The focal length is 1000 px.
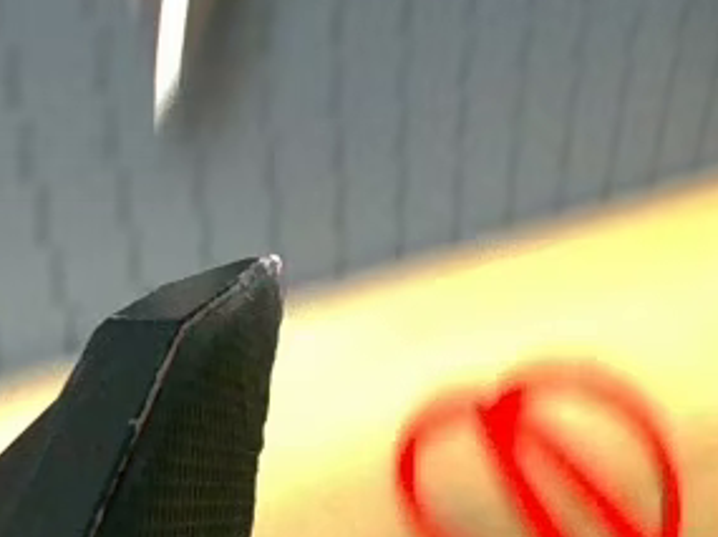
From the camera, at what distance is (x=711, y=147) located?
0.429 meters

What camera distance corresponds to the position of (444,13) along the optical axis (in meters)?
0.336

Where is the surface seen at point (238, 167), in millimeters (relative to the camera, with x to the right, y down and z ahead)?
(-41, -35, 345)

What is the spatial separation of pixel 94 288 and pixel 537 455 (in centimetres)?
16.0

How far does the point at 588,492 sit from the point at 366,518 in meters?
0.067

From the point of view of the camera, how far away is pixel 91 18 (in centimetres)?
29.1

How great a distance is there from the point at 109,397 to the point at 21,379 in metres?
0.287

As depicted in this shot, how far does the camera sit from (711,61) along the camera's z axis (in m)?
0.399

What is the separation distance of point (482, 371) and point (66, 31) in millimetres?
169

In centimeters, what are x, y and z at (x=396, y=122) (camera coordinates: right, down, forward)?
(1.4, -5.3, 35.8)

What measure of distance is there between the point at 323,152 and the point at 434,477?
121 millimetres

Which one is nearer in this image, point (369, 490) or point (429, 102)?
point (369, 490)

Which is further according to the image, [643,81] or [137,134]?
[643,81]

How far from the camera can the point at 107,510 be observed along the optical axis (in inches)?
2.65

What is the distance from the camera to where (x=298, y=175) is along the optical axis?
0.357 meters

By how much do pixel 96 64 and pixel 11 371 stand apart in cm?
11.3

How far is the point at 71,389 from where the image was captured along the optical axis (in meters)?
0.077

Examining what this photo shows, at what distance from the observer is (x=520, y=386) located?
333 millimetres

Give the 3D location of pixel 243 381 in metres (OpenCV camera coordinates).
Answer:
(-0.011, 0.010, 0.096)

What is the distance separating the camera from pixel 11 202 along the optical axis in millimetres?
321

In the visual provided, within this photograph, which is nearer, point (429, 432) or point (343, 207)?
point (429, 432)
